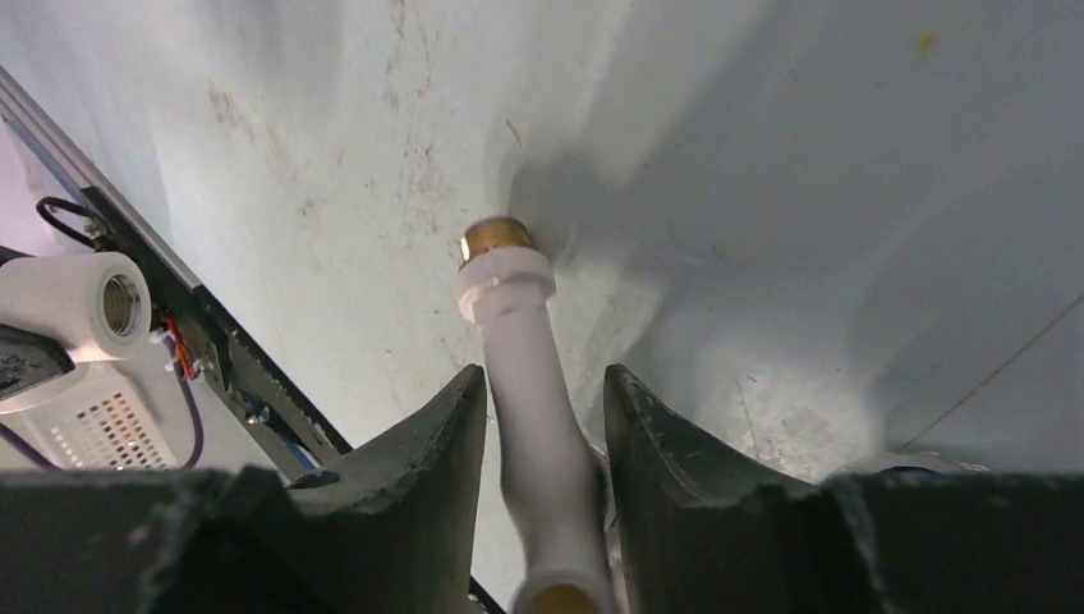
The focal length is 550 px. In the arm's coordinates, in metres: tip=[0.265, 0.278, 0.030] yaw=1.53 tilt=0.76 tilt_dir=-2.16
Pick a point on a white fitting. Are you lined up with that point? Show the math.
White fitting: pixel (506, 287)
Spot straight below the gripper: (591, 338)
Error right in the image ≈ -0.009 m
Error up in the image ≈ 0.025 m
Image right, in the arm's axes = (cos(yaw), sin(yaw)) = (cos(1.53), sin(1.53)) = (0.041, 0.999)
Image up, in the arm's axes = (-sin(yaw), cos(yaw)) = (-0.999, 0.041)
Move = error right * image right + error up * image up = -0.009 * (0.041, 0.999) + 0.025 * (-0.999, 0.041) = (-0.025, -0.008) m
Goal = tip + move = (0.265, 0.278) + (-0.025, -0.008) = (0.240, 0.270) m
Distance to move = sqrt((-0.025)^2 + (-0.008)^2) = 0.026 m
Lined up (within 0.02 m)? 0.026 >= 0.02, so no
